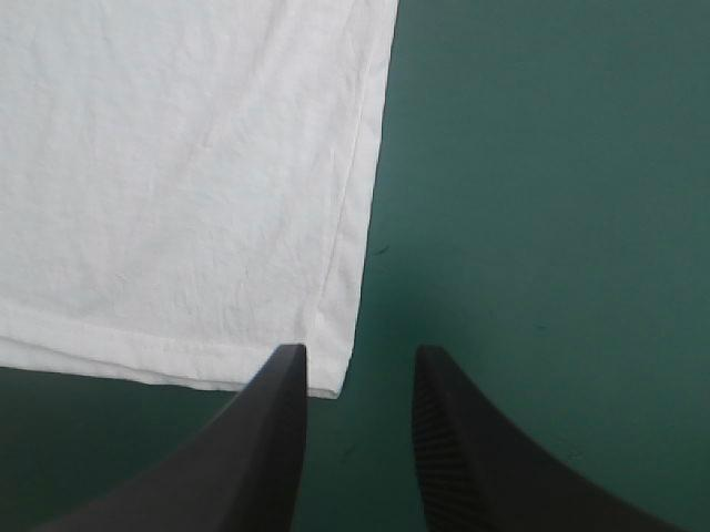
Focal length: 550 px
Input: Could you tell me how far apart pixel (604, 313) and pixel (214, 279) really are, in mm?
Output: They're about 197 millimeters apart.
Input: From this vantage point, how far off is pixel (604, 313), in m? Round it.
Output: It's about 0.27 meters away.
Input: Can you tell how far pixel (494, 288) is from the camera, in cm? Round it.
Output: Looks like 28 centimeters.
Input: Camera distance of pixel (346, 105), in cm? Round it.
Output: Its depth is about 29 centimeters.
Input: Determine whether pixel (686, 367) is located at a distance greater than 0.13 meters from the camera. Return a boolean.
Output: true
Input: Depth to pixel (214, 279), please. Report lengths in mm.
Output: It's 284 millimeters away.
